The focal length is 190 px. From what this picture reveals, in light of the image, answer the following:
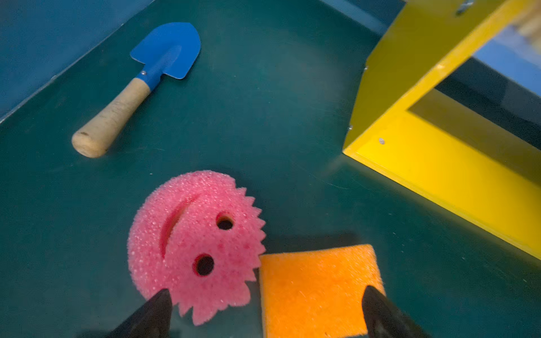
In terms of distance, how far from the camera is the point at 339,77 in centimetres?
29.3

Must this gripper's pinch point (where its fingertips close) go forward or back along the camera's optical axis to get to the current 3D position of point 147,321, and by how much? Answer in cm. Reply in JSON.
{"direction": "back", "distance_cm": 2.2}

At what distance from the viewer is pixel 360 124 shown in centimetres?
22.4

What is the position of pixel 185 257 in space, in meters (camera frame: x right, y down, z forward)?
(-0.057, 0.048, 0.134)

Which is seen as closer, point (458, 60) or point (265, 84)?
point (458, 60)

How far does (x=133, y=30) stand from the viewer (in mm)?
236

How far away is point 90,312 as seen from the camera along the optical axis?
0.142 meters

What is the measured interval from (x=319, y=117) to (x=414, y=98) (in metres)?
0.111

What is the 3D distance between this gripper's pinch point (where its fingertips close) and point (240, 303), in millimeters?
52

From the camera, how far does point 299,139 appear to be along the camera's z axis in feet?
0.775

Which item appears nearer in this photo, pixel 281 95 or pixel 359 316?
pixel 359 316

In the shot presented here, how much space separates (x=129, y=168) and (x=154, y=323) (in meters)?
0.151

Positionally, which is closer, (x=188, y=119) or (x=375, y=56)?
(x=188, y=119)

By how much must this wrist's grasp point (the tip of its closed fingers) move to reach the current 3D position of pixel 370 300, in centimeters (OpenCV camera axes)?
(4.7, -0.2, -0.9)

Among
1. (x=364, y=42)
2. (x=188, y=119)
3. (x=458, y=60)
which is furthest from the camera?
(x=364, y=42)

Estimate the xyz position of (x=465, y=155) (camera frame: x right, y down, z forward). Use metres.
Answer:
(0.288, -0.040, 0.274)

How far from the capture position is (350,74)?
30.1cm

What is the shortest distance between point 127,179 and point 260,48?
241 millimetres

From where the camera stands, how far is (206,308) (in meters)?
0.128

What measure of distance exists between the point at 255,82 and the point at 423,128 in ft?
0.809

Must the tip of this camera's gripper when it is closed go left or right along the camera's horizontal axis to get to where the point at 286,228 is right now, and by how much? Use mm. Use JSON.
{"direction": "right", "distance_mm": 22}

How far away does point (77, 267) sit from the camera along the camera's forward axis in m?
0.149

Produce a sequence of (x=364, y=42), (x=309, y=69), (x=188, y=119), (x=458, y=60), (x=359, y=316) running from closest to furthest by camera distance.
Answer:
(x=458, y=60)
(x=359, y=316)
(x=188, y=119)
(x=309, y=69)
(x=364, y=42)

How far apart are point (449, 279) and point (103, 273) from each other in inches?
13.84

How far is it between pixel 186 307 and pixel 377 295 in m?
0.114

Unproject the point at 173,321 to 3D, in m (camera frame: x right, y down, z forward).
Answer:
(-0.074, 0.101, 0.150)

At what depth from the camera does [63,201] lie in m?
0.161
